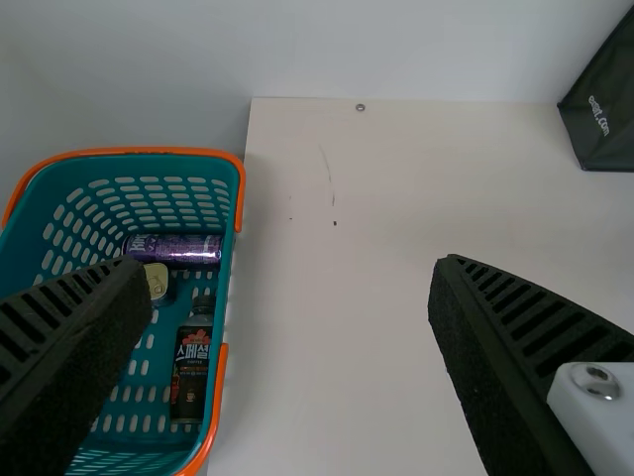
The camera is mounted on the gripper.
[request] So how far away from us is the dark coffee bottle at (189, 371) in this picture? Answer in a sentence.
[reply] The estimated depth of the dark coffee bottle at (189, 371) from the camera is 19.0 in.
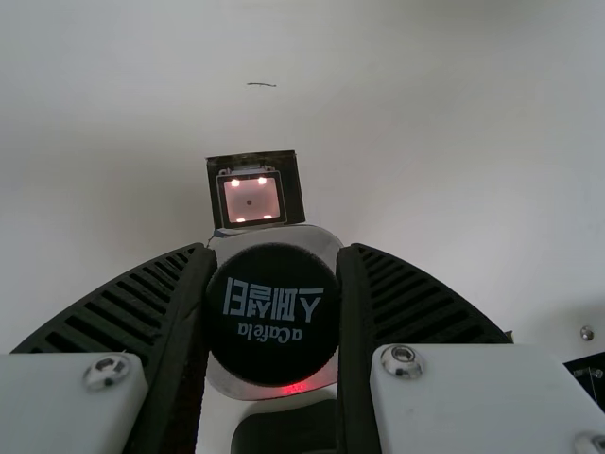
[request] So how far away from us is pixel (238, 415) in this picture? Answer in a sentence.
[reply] The estimated depth of pixel (238, 415) from the camera is 10.6 in.
